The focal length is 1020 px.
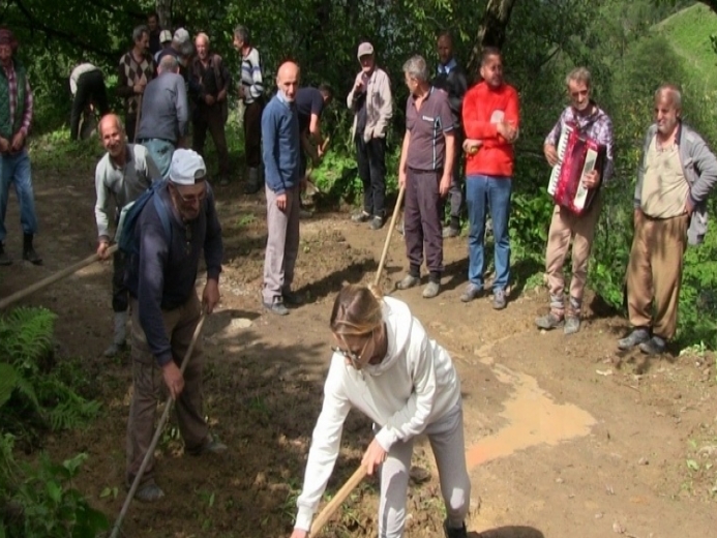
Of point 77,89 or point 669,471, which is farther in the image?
point 77,89

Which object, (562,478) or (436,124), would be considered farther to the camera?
(436,124)

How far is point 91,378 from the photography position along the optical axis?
289 inches

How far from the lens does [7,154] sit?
29.6 feet

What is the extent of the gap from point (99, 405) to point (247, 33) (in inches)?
258

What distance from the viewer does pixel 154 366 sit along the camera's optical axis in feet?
19.8

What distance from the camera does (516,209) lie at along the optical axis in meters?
11.0

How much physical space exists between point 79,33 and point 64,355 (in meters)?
11.9

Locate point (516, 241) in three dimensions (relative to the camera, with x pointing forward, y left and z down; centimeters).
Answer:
(1072, -166, -29)

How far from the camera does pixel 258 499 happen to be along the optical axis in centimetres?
601

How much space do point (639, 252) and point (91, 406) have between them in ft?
14.3

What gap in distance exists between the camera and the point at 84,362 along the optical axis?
7.59 meters

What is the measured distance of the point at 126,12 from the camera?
17991 millimetres

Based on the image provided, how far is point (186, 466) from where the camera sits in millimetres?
6259

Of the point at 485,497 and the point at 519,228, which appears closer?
the point at 485,497

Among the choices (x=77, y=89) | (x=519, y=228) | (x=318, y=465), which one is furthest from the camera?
(x=77, y=89)

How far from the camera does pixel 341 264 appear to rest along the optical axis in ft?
33.2

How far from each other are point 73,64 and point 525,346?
1293cm

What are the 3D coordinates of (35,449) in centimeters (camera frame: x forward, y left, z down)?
(636, 201, 113)

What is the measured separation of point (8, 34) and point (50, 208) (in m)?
3.37

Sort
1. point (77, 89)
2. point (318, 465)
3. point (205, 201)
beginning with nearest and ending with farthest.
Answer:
point (318, 465)
point (205, 201)
point (77, 89)

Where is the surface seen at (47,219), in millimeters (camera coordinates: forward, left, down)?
(11568, 3531, -557)

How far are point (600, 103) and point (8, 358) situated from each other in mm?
14591
